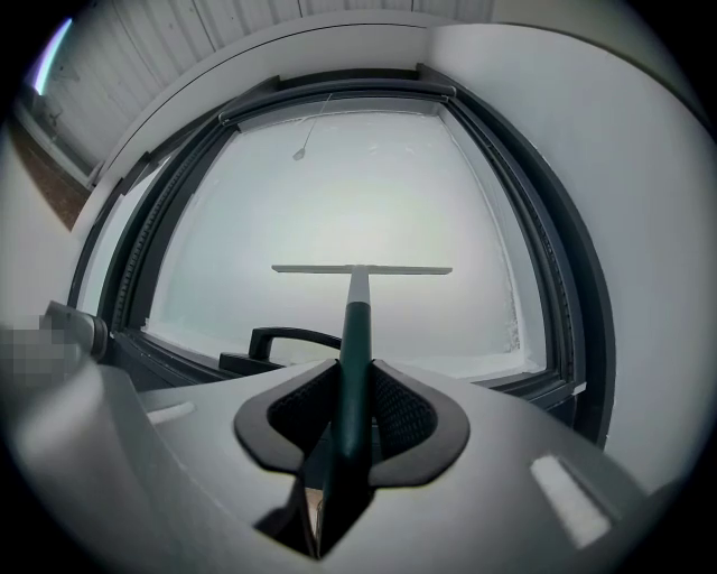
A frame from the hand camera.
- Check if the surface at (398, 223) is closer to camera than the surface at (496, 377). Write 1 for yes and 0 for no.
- 0
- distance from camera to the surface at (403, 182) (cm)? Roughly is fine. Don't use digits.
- Thirty centimetres.
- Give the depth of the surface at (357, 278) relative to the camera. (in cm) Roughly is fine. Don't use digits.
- Fifteen centimetres.
